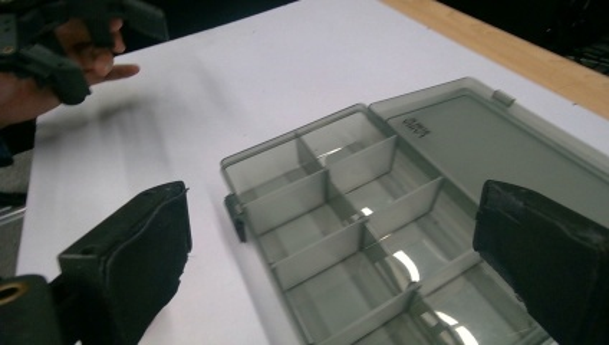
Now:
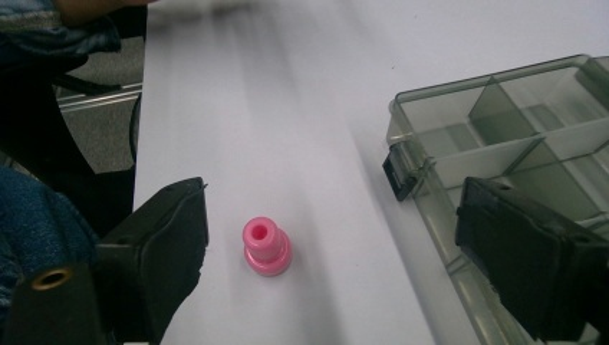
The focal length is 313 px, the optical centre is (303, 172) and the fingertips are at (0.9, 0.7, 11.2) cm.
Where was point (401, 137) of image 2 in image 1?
[229, 193]
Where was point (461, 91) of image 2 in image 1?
[276, 146]
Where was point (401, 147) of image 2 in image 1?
[227, 200]
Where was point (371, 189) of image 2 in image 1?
[223, 236]
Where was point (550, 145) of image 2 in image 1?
[333, 176]
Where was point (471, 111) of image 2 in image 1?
[299, 158]
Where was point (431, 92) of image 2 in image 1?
[250, 153]
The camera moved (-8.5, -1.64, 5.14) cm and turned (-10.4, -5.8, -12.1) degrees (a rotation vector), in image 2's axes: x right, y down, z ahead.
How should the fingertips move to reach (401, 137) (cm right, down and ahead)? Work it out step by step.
In image 1: (229, 193)
Lens distortion: small
Without the rotation = (229, 193) rotated by (10.4, 5.8, 12.1) degrees = (264, 124)
Disparity in x = 264 - 401 = -137 px
Pixels from centre = 264 - 303 = -39 px
Depth = (focal length × move right - pixels from centre × move ahead) / disparity = (313 × (-8.5) - (-39) × 5.14) / (-137) = (-2660.5 - (-200.46)) / (-137) = -2460.04 / (-137) = 18.0 cm
Right of the camera = (x - centre x) × depth / focal length = (401 - 303) × 18.0 / 313 = 5.6 cm
Down from the camera = (y - centre y) × depth / focal length = (137 - 172) × 18.0 / 313 = -2.0 cm
Offset = (right, down, depth) - fingertips = (5.6, -2.0, 18.0) - (0.9, 0.7, 11.2) = (4.7, -2.7, 6.8) cm
Would closing now pinch that exact spot? no
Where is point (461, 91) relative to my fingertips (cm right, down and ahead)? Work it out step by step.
In image 1: (276, 146)
Lens distortion: small
Without the rotation = (276, 146) rotated by (10.4, 5.8, 12.1) degrees = (320, 86)
Disparity in x = 320 - 461 = -141 px
Pixels from centre = 320 - 303 = 17 px
Depth = (focal length × move right - pixels from centre × move ahead) / disparity = (313 × (-8.5) - 17 × 5.14) / (-141) = (-2660.5 - 87.38) / (-141) = -2747.88 / (-141) = 19.5 cm
Right of the camera = (x - centre x) × depth / focal length = (461 - 303) × 19.5 / 313 = 9.8 cm
Down from the camera = (y - centre y) × depth / focal length = (91 - 172) × 19.5 / 313 = -5.0 cm
Offset = (right, down, depth) - fingertips = (9.8, -5.0, 19.5) - (0.9, 0.7, 11.2) = (8.9, -5.7, 8.3) cm
Would closing now pinch that exact spot? no
